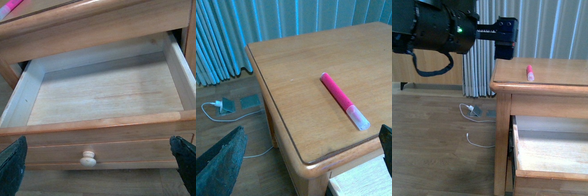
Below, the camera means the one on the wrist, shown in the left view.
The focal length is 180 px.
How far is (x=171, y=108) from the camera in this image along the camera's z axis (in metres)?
0.345

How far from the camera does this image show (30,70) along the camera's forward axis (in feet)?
1.458

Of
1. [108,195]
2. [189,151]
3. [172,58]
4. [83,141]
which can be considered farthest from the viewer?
[108,195]

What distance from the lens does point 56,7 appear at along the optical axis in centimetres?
30.2

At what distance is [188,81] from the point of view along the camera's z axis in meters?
0.299

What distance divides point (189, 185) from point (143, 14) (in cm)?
28.9

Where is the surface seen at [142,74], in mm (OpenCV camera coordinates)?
(102, -56, 426)

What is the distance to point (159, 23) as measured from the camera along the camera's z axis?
32.3 cm

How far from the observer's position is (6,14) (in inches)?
13.35

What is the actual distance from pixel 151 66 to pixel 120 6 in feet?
0.604

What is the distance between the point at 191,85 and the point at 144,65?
169mm

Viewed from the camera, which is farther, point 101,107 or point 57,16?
point 101,107

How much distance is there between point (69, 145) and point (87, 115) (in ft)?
0.394

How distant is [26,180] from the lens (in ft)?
2.102

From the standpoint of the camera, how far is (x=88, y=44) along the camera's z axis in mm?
354

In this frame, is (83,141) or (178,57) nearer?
(83,141)

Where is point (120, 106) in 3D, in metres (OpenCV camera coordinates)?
(0.046, 0.017, 0.378)

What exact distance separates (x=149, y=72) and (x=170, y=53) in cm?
6.0

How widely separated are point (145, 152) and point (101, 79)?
0.754 ft

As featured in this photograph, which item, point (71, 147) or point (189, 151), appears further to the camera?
point (71, 147)

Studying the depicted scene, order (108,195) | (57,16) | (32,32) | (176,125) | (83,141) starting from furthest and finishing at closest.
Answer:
(108,195)
(32,32)
(57,16)
(83,141)
(176,125)

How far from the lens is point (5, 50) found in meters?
0.366

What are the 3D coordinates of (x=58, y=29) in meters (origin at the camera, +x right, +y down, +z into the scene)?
(-0.074, -0.128, 0.329)
